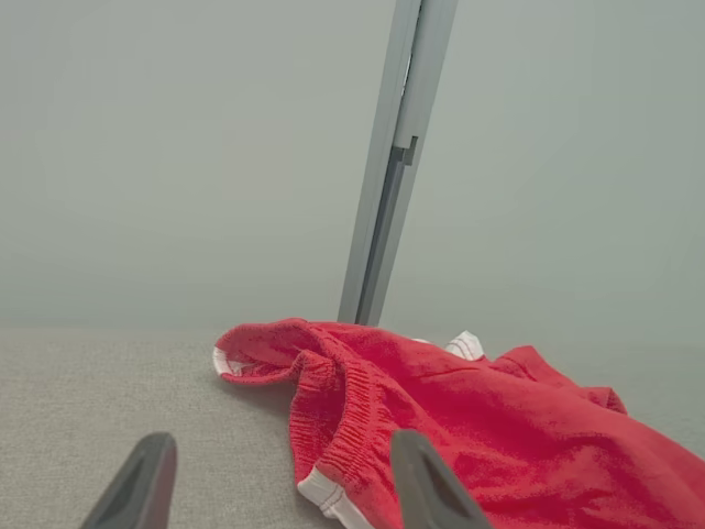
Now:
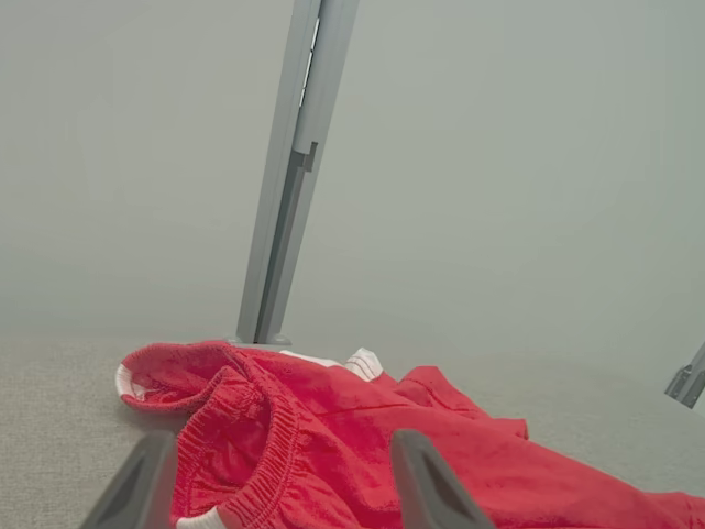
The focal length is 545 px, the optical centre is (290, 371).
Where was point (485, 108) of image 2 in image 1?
[589, 90]
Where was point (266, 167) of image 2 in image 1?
[368, 164]
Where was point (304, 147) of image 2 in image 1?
[404, 142]
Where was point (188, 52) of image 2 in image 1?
[294, 59]
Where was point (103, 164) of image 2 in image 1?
[217, 170]
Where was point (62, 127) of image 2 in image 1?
[181, 138]
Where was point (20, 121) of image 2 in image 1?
[144, 135]
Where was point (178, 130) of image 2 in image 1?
[285, 134]
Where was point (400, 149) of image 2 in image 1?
[501, 137]
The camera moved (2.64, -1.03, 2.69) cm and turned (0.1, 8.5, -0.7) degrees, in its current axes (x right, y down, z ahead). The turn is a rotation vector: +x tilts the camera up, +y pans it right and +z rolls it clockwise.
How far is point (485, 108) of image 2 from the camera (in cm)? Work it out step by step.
Same point in image 1: (589, 90)
Lens distortion: too large to triangulate
Depth ≈ 68.8 cm
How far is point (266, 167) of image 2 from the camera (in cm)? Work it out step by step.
Same point in image 1: (368, 164)
Lens distortion: small
Without the rotation = (368, 164) rotated by (-0.1, -8.5, 0.7) degrees = (289, 168)
Disparity in x = 289 - 266 = 23 px
Pixels from centre = 289 - 290 = -1 px
Depth = (focal length × move right - pixels from centre × move ahead) / disparity = (545 × 2.64 - (-1) × 2.69) / 23 = (1438.8 - (-2.69)) / 23 = 1441.49 / 23 = 62.7 cm
